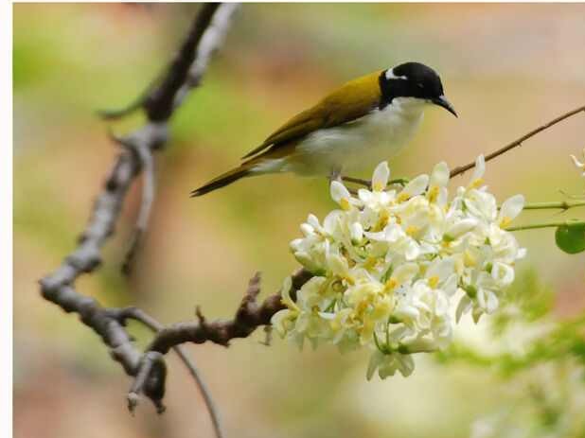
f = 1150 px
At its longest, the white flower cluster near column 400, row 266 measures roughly 109mm.
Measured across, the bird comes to 44mm.
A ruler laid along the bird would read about 144mm.
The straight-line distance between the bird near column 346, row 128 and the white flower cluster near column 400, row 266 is 174mm.
